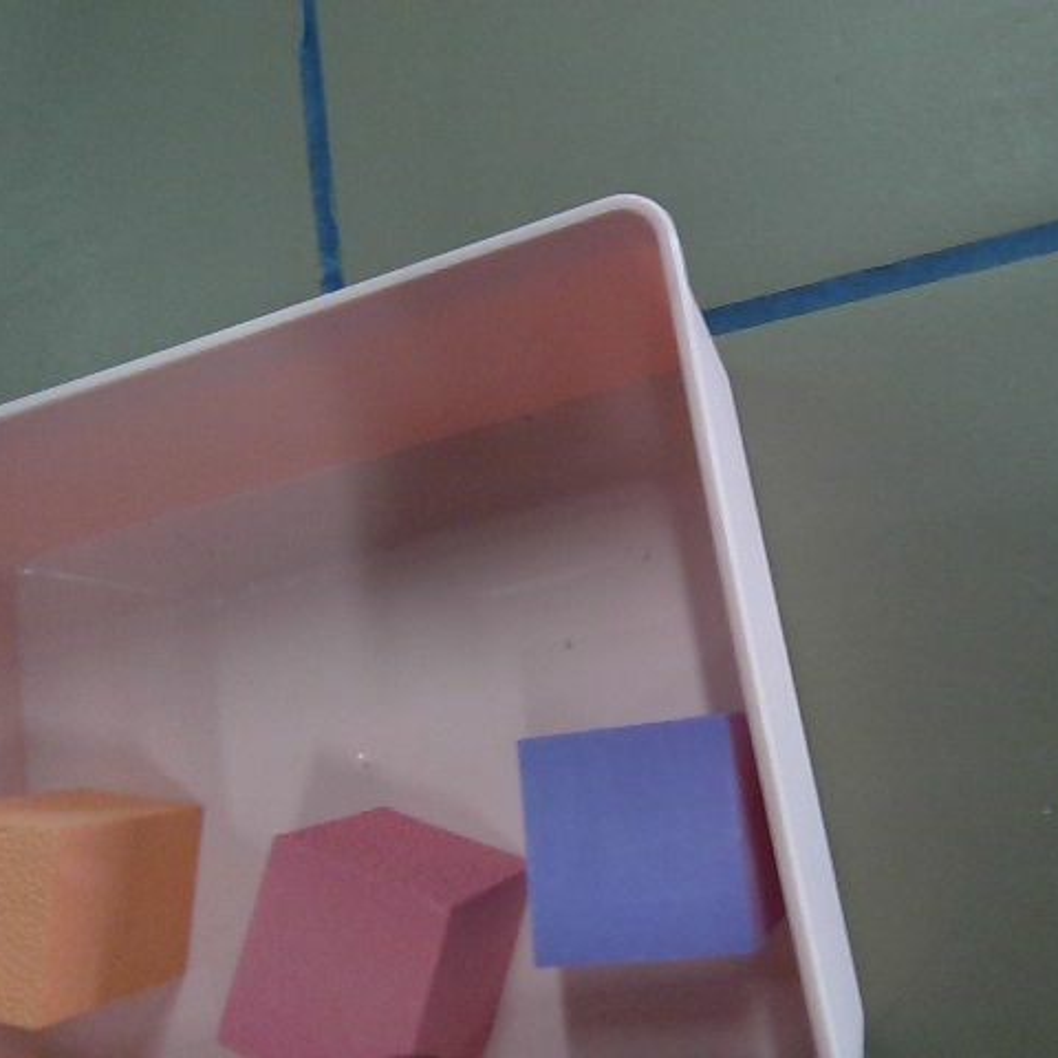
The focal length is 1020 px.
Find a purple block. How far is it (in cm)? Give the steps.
Position in the image: (651, 869)
Edge pixels: (640, 725), (660, 960)
Size in pixels = √((660 - 640)² + (960 - 725)²) = 236 px
Physical size ≈ 6.0 cm
Distance = focal length × physical size / size in pixels = 1020 × 6.0 / 236 = 25.9 cm
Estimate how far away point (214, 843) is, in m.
0.374
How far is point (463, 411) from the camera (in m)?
0.353
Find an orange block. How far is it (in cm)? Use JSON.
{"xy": [73, 882], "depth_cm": 32.7}
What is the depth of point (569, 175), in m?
0.378
